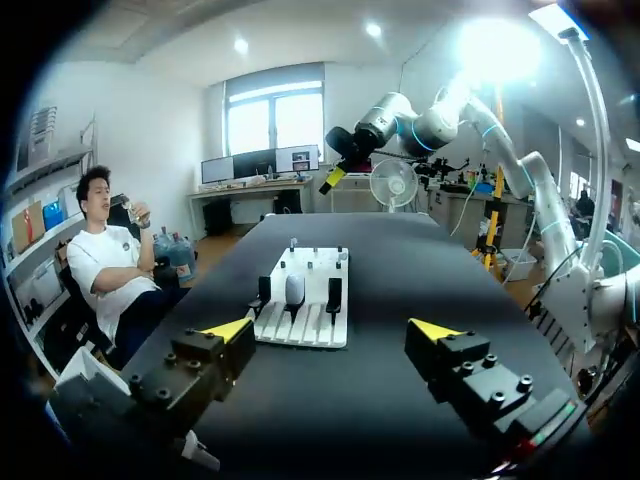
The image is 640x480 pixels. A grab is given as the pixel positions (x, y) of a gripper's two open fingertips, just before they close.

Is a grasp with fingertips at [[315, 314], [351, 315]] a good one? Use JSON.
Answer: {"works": true}

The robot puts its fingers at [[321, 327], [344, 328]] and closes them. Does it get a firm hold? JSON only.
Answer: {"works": false, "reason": "misses"}

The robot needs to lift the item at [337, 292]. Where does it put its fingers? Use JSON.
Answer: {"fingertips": [[321, 305], [348, 306]]}

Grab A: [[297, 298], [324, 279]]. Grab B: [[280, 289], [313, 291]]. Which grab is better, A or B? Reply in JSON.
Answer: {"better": "B", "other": "finger_hits_object"}

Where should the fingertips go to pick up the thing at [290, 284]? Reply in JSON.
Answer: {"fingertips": [[284, 291], [308, 298]]}

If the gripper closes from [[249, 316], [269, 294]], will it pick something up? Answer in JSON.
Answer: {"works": false, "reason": "finger_hits_object"}

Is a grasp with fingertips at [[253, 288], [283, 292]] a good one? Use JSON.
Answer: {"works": true}

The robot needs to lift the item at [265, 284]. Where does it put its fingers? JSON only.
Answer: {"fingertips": [[250, 317], [272, 287]]}

